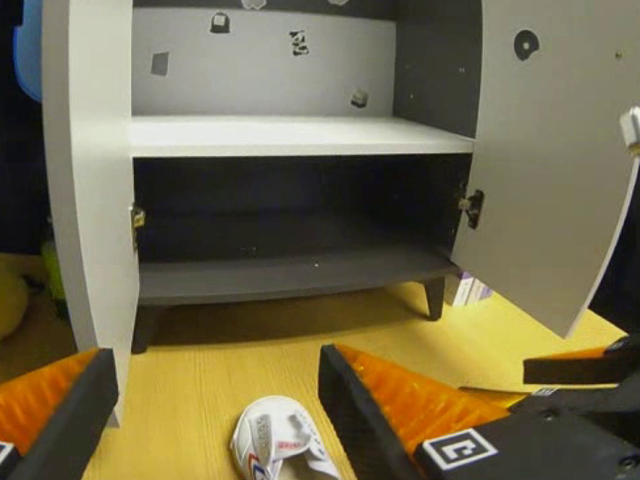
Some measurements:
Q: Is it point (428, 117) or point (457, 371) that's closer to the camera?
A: point (457, 371)
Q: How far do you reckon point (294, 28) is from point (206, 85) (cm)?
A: 19.5
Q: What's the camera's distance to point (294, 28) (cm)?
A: 63.6
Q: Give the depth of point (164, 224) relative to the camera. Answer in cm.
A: 63.8
